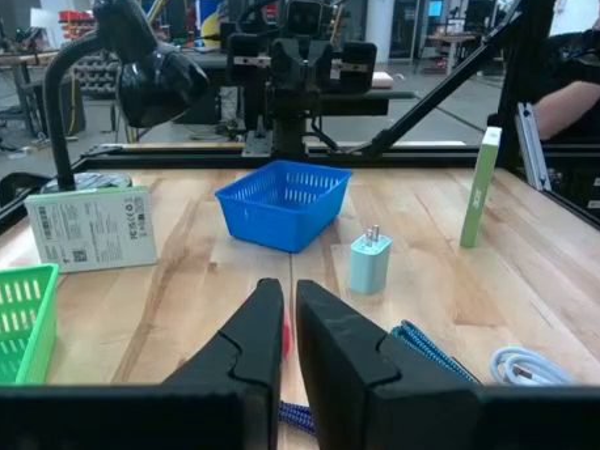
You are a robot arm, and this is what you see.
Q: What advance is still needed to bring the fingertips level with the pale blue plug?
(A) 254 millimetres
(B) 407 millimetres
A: A
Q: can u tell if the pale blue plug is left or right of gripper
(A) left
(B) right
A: B
